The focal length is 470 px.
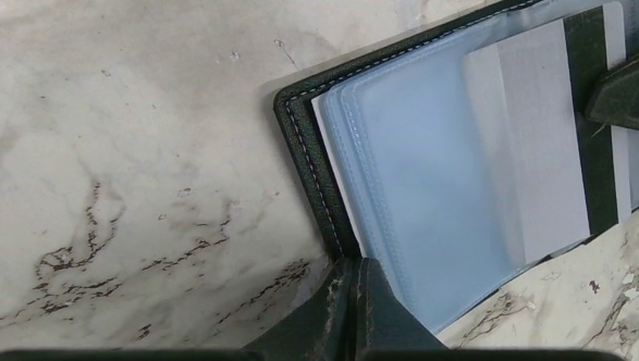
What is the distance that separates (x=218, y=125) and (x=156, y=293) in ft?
0.160

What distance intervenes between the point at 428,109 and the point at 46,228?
10.6cm

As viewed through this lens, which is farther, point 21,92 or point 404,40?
point 404,40

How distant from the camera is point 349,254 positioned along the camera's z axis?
0.147 meters

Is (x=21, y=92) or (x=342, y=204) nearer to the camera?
(x=21, y=92)

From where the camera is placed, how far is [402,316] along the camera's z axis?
0.302 ft

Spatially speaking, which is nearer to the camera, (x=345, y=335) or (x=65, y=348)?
(x=345, y=335)

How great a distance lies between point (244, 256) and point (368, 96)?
0.058 meters

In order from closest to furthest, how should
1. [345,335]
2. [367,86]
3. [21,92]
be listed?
[345,335]
[21,92]
[367,86]

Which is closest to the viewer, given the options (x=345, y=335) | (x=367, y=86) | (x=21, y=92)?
(x=345, y=335)

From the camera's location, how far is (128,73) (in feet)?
0.394

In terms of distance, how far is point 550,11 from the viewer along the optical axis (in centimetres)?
15.2

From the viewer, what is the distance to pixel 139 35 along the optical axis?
11.9 centimetres

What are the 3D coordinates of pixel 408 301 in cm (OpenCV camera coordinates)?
(3.0, 4.1, 15.4)

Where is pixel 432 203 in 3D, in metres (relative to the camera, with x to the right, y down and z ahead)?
(0.037, 0.008, 0.150)

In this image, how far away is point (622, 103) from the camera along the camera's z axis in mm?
146

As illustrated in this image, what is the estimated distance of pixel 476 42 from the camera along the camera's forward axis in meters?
0.146

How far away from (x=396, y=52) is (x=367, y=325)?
0.278 feet

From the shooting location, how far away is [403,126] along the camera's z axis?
14.1 centimetres

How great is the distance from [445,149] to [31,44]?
0.361 feet

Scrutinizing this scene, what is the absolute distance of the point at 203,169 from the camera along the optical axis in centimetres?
13.1

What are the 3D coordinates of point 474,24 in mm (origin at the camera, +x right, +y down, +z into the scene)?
(49, -49, 146)
